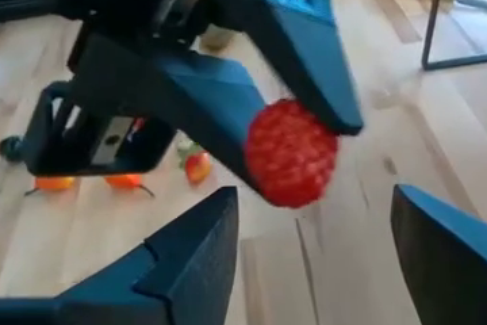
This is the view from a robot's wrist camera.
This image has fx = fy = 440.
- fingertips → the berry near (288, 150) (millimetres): 22
